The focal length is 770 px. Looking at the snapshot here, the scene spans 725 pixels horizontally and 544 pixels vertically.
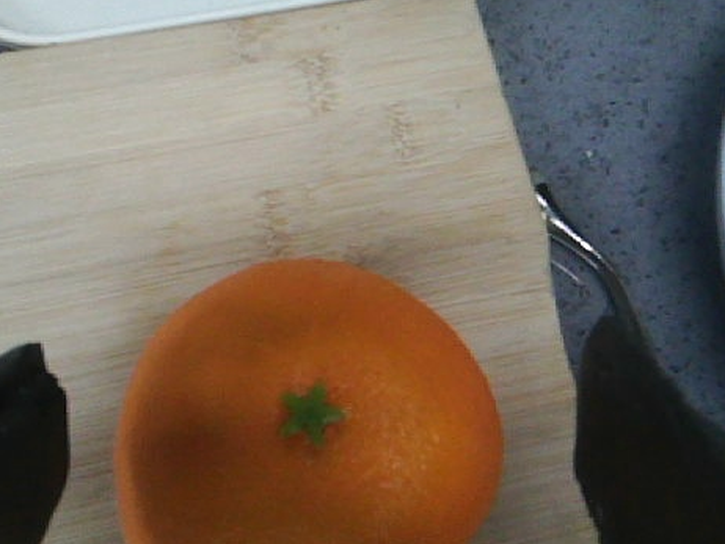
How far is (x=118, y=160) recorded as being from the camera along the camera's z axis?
200mm

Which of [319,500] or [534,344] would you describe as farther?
[534,344]

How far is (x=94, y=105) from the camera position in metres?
0.20

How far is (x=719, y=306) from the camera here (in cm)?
22.3

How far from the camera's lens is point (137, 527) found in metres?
0.14

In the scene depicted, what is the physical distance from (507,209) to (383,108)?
0.04 meters

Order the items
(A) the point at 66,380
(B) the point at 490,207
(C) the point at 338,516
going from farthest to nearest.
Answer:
(B) the point at 490,207 → (A) the point at 66,380 → (C) the point at 338,516

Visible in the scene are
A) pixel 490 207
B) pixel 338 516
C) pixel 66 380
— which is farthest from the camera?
pixel 490 207

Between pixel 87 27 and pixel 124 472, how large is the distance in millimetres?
136

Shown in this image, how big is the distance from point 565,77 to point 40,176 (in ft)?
0.51

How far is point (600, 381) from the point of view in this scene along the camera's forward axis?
0.10m

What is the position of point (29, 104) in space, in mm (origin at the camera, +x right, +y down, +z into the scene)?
(-88, -45, 201)

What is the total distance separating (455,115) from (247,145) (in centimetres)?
5.8

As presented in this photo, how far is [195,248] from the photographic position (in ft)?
0.64

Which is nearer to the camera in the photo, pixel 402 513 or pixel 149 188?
pixel 402 513

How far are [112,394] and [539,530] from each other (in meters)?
0.11

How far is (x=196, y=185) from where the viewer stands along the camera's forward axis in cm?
20.0

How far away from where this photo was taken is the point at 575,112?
0.23 m

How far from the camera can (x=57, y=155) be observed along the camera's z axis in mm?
198

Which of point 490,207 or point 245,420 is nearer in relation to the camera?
point 245,420

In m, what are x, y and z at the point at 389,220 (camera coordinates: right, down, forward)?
(0.007, -0.014, 0.202)

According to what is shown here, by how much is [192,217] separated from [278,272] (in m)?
0.06

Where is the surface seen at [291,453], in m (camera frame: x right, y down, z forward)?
(-0.012, 0.031, 0.131)
